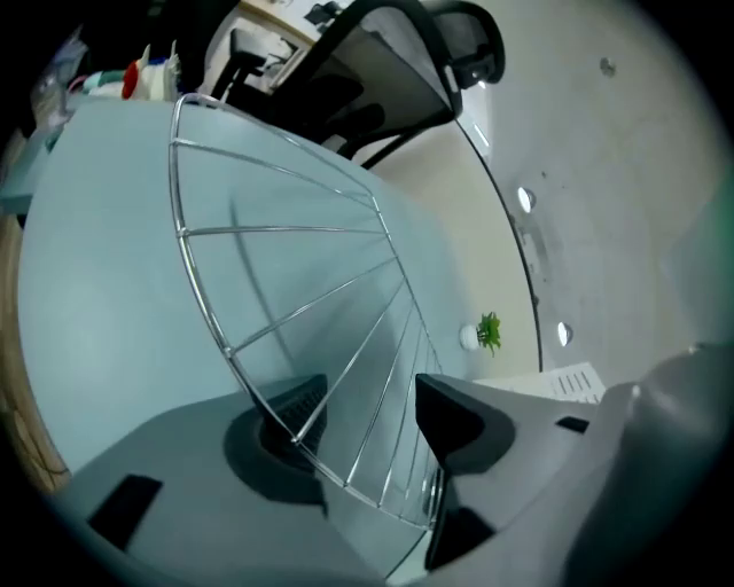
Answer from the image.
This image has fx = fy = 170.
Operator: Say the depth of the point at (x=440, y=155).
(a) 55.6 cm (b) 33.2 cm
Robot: (a)
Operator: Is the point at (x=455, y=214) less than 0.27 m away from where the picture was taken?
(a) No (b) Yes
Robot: (a)
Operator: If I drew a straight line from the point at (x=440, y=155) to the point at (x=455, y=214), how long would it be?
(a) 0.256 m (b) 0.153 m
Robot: (a)
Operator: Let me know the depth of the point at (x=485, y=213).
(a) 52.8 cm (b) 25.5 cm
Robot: (a)
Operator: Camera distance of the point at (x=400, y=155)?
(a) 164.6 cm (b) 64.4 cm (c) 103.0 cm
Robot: (b)
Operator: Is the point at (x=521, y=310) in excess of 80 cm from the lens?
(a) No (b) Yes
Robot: (a)
